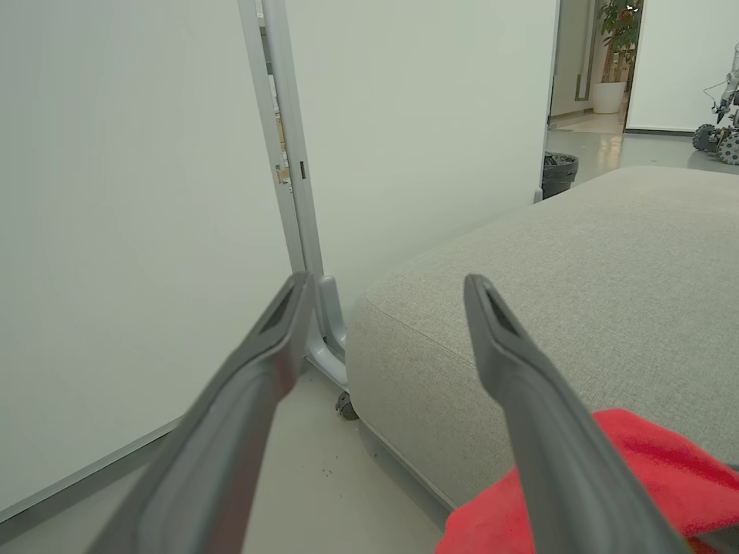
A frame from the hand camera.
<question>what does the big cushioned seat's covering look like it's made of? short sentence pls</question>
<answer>It looks like a woven fabric.</answer>
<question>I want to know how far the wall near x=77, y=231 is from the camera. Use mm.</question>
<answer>548 millimeters.</answer>
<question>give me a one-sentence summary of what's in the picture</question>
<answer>A gripper's two grey fingers reach toward a light upholstered seat with red cloth beside it, next to white panels on wheeled frames in an indoor space.</answer>
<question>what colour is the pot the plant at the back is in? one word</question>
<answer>White</answer>
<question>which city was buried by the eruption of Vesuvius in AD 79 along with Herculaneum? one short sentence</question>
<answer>It was Pompeii.</answer>
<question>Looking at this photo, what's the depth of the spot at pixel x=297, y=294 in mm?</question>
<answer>96 millimeters.</answer>
